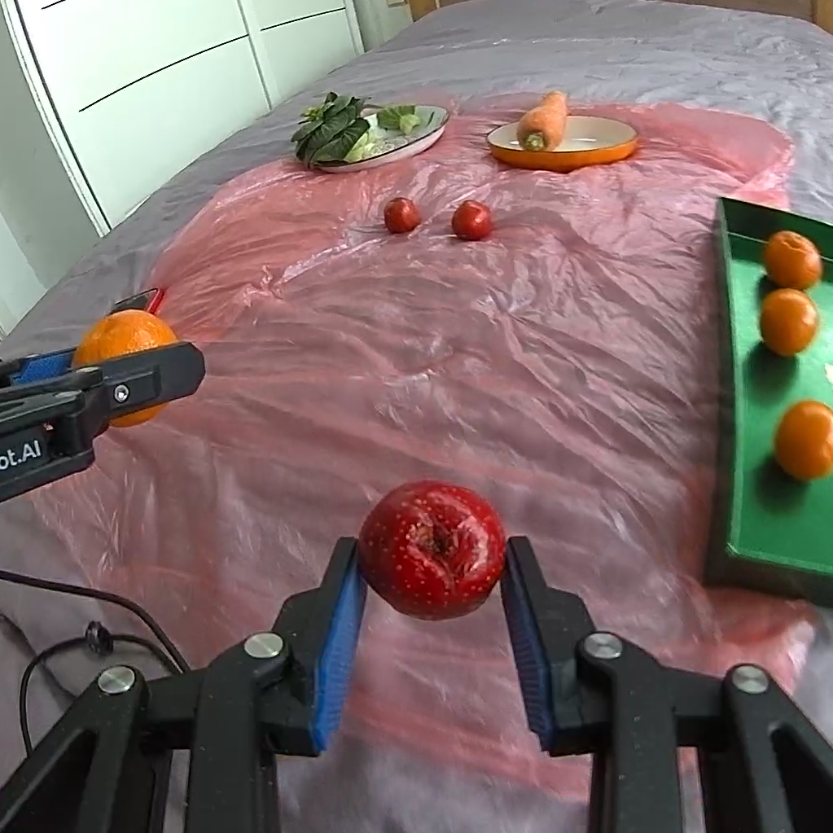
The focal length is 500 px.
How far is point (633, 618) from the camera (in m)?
0.177
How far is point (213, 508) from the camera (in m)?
0.254
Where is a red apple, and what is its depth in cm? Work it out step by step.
Pixel: (431, 559)
Opposite edges: (359, 550), (505, 550)
Size in pixels = 505 − 359 = 146 px
True size ≈ 3.1 cm
Distance from the camera = focal length × true size / size in pixels = 500 × 3.1 / 146 = 10.6 cm
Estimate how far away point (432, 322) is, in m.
0.316
